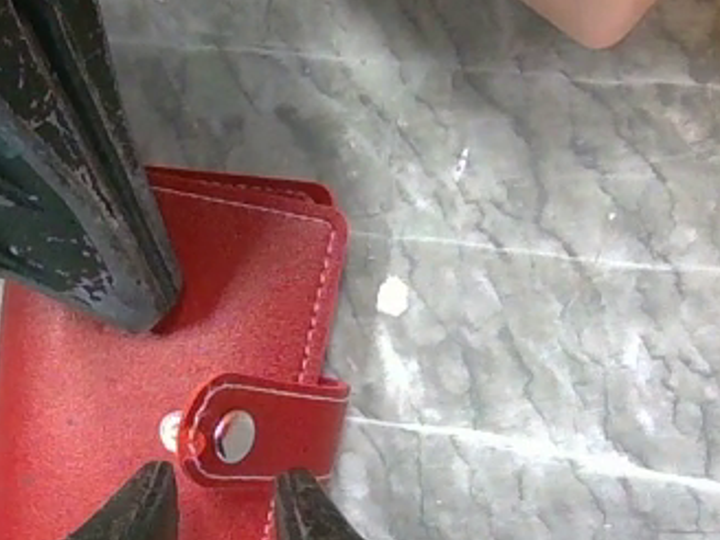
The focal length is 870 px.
Determine the left-right offset of the white fleck at (396, 299) from the fingertips.
Answer: 1.3 in to the right.
what is distance of the red card holder at (220, 391) to the camera
Answer: Roughly 6.0 in.
how far do the fingers have to go forward to get to the white fleck at (396, 299)
Answer: Roughly 1.8 in.
